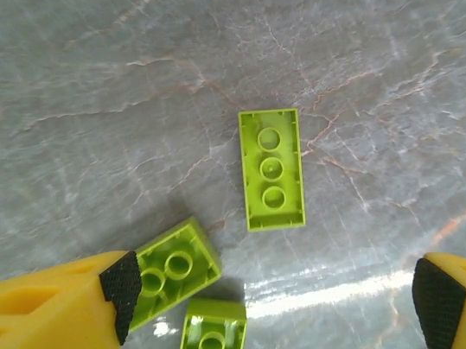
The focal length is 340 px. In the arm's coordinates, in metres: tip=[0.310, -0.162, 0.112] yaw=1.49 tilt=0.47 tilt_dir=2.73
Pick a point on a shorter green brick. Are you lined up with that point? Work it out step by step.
Shorter green brick: pixel (177, 267)
Spot straight below the gripper: (250, 204)
Error right in the picture ≈ -0.039 m
Error up in the picture ≈ -0.030 m
Picture right, in the arm's axes = (cos(yaw), sin(yaw)) = (cos(1.49), sin(1.49)) = (0.081, 0.997)
Picture up, in the arm's axes = (-sin(yaw), cos(yaw)) = (-0.997, 0.081)
Move = error right × picture right + error up × picture up = -0.039 × (0.081, 0.997) + (-0.030) × (-0.997, 0.081) = (0.027, -0.041) m
Target = tip + move = (0.310, -0.162) + (0.027, -0.041) = (0.337, -0.203) m
Distance to move = √(0.027² + (-0.041)²) = 0.049 m
Lined up (within 0.02 m)? 0.049 ≥ 0.02, so no
